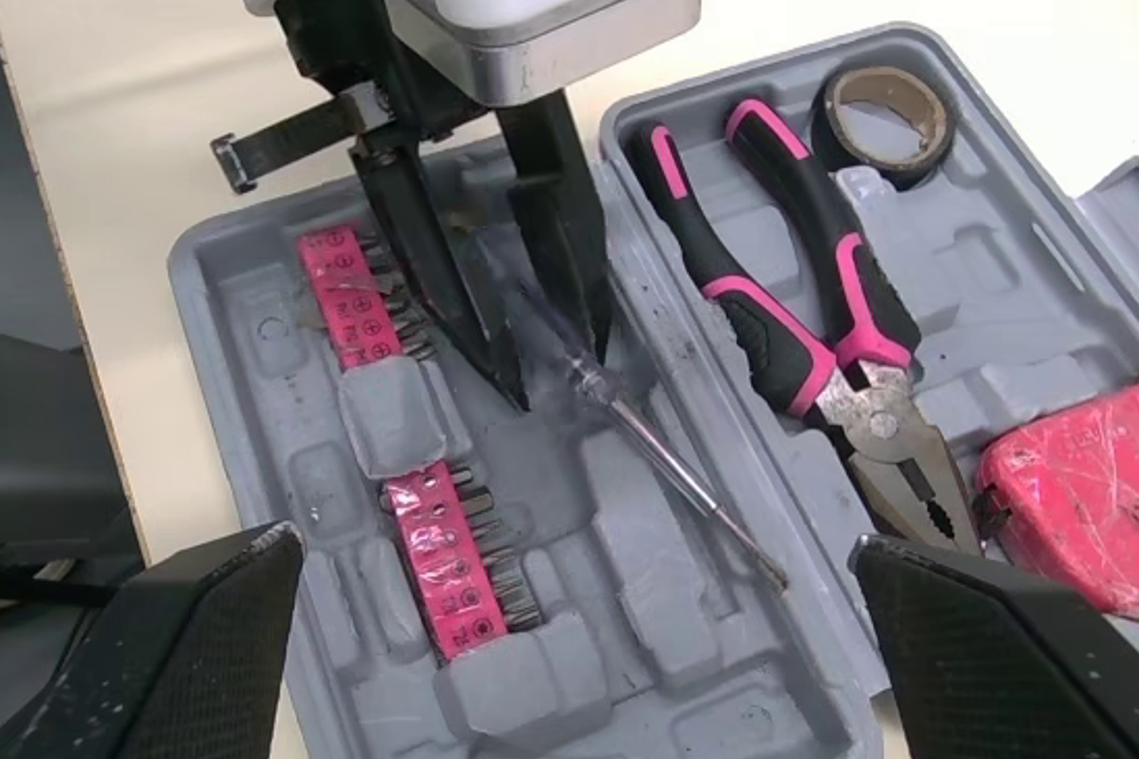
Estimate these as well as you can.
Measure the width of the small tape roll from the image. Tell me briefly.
The small tape roll: about 43 millimetres.
